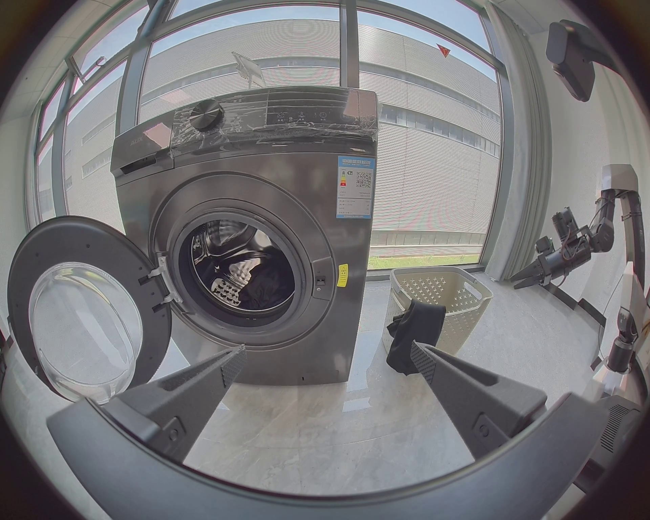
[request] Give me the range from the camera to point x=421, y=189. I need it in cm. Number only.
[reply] 109.2
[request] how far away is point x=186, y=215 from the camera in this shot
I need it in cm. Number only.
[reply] 29.6
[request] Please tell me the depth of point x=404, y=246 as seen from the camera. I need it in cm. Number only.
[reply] 127.4
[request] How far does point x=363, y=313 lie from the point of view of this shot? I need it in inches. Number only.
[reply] 37.6
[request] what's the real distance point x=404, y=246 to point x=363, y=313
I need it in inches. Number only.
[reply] 25.4
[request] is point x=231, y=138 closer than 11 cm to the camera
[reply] No
